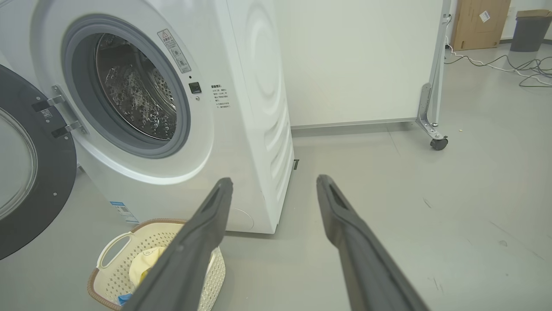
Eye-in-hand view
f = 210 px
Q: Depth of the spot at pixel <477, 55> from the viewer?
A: I'd estimate 200.4 cm.
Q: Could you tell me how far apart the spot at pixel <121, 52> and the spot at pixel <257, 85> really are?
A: approx 40.9 cm
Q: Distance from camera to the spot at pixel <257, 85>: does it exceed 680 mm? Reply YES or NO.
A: NO
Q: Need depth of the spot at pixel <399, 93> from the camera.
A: Somewhere near 96.4 cm.
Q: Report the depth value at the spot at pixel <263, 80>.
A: Roughly 54.9 cm.
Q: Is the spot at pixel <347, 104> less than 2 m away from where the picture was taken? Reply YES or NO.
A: YES
